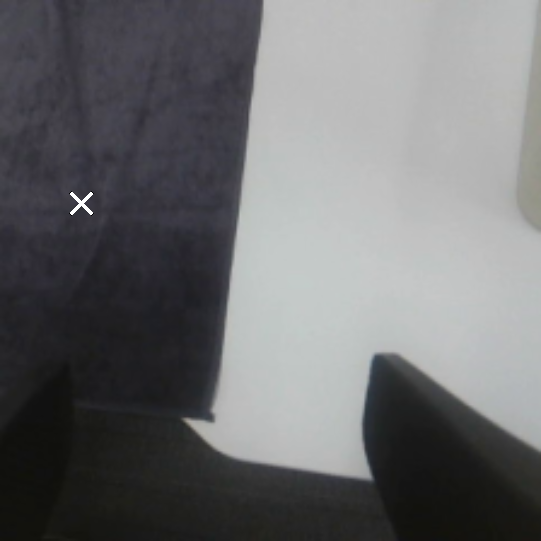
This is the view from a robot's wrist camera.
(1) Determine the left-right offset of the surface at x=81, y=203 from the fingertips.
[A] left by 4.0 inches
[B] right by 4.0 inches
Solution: A
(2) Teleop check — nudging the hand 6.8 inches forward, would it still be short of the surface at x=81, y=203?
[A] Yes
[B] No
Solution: A
